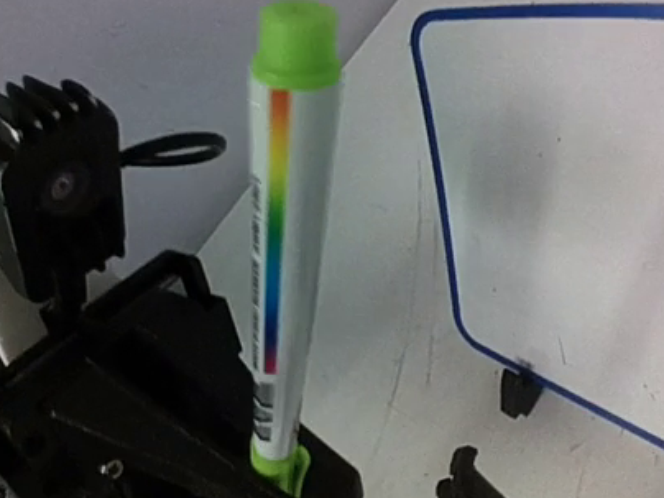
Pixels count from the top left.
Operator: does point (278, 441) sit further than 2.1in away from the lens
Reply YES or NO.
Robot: YES
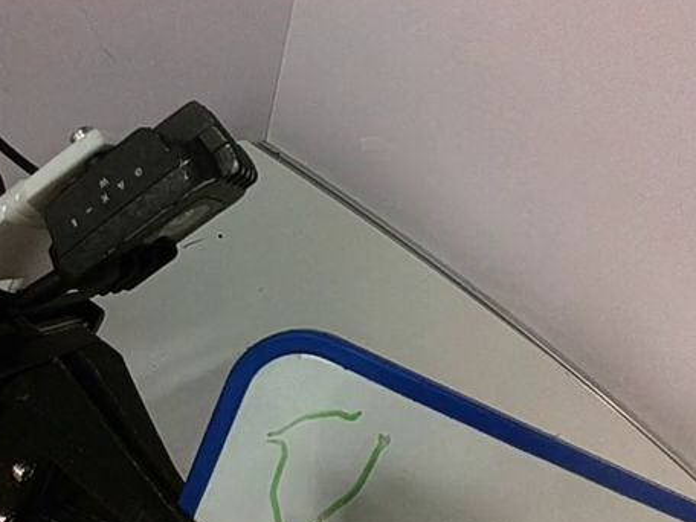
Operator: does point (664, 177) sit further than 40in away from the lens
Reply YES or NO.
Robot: NO
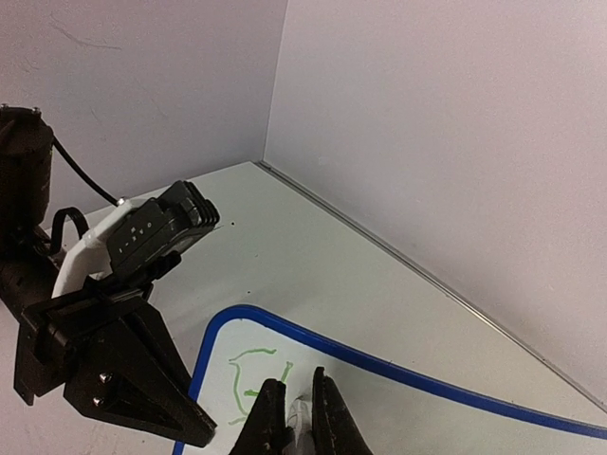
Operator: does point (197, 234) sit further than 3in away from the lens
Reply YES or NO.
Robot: YES
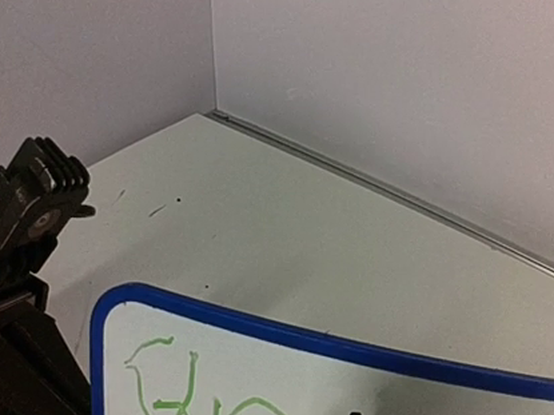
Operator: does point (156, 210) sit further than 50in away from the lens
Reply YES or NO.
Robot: NO
